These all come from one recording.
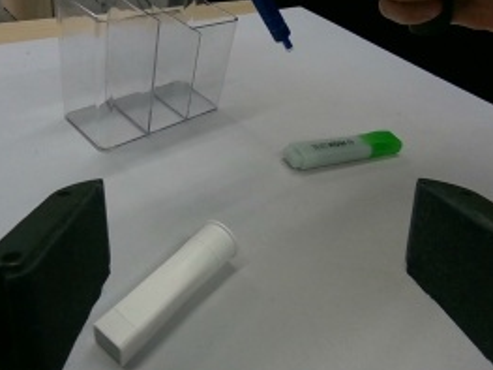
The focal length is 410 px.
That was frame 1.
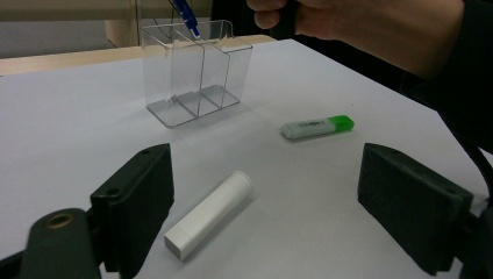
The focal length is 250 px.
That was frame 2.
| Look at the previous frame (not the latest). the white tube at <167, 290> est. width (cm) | 2 |
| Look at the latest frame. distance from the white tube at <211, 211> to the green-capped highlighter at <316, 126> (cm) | 20 |
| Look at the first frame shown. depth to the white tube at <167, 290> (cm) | 20 |
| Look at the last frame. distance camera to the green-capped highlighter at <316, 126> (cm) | 35 |
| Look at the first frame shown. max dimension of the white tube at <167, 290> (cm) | 9 |
